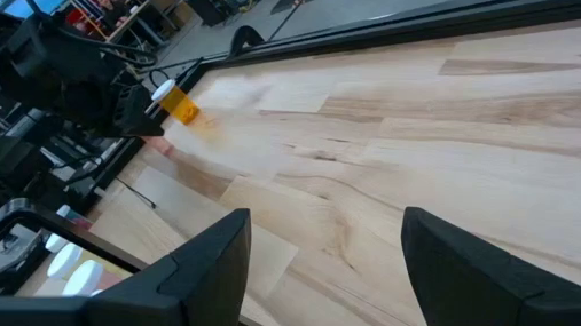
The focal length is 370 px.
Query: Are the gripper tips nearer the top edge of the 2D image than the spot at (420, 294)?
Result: yes
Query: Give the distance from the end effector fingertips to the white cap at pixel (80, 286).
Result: 229 mm
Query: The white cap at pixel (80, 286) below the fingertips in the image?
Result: yes
